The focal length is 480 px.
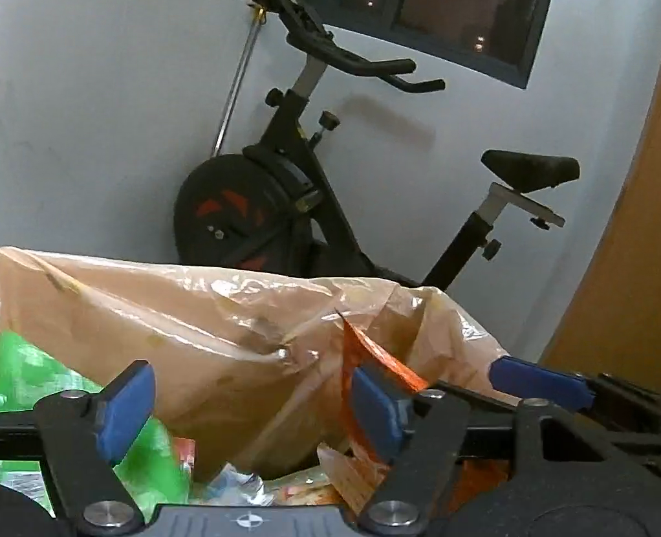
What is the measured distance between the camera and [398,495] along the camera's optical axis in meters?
0.067

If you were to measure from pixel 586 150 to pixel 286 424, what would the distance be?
1.209 metres

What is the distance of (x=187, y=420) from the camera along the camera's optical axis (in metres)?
0.286

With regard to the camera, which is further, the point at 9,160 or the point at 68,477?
the point at 9,160

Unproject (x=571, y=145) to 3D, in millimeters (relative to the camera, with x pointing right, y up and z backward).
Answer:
(680, 329, -1193)

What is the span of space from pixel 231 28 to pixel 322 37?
1.429ft

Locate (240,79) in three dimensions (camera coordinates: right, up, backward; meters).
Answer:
(-0.292, 0.649, -1.548)

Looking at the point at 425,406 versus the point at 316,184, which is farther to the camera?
the point at 316,184

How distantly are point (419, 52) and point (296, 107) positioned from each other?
0.436 metres

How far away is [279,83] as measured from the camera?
1549 mm

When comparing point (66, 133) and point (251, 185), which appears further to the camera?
point (251, 185)

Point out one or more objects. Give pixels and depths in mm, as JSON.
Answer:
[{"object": "bag", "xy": [197, 310], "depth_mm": 269}]

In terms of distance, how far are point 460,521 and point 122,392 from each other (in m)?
0.078

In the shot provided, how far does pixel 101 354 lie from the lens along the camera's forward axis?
0.244 meters

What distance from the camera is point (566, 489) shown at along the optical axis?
65 mm

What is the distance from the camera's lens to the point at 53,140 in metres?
1.006

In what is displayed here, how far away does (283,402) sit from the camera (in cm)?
31.6

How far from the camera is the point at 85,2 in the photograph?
911mm
